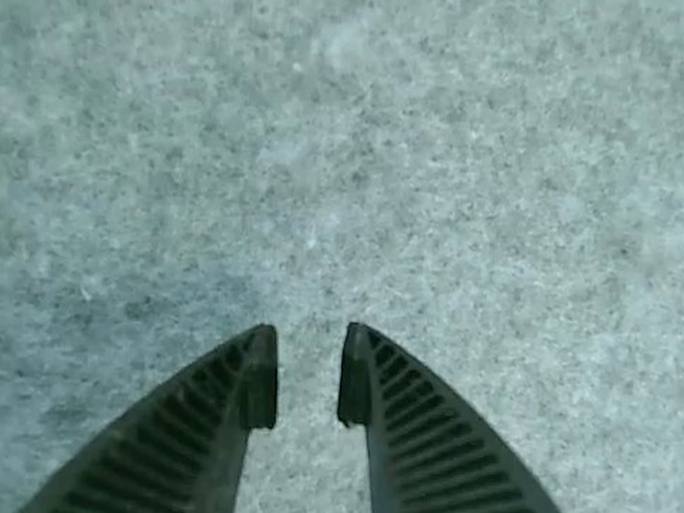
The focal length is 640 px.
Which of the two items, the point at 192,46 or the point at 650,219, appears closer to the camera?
the point at 192,46

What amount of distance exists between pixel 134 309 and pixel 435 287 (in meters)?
0.077

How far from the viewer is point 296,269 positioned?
160 mm

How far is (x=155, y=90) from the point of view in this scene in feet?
0.495

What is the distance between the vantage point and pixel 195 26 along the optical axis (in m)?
0.155

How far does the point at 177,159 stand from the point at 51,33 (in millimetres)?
40

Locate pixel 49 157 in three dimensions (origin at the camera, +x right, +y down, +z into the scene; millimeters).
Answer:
(-67, -23, 143)

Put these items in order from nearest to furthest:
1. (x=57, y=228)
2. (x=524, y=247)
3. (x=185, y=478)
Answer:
(x=185, y=478) → (x=57, y=228) → (x=524, y=247)

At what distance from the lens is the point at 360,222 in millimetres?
166

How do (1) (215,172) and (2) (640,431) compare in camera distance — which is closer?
(1) (215,172)

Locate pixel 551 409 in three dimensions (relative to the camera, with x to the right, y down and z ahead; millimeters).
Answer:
(56, 41, 182)

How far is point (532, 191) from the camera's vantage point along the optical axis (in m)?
0.185

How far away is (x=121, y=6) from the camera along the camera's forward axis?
0.489 ft

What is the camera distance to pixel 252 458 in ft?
0.503

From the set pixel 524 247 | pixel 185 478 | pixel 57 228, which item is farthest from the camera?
pixel 524 247

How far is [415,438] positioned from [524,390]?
0.091m

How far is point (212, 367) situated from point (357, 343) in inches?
1.05

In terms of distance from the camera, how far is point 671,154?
202mm

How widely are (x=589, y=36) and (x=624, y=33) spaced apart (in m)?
0.013

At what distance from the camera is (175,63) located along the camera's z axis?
153 millimetres

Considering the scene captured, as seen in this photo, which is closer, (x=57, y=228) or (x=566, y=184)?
(x=57, y=228)

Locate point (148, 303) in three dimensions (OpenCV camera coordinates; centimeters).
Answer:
(-4.5, 1.1, 14.8)

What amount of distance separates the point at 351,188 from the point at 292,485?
7.4 cm
